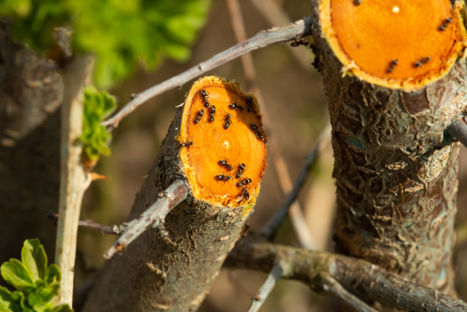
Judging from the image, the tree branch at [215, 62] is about 5 centimetres long.
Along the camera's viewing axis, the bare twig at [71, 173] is 18 centimetres out.
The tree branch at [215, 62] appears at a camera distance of 15 centimetres.
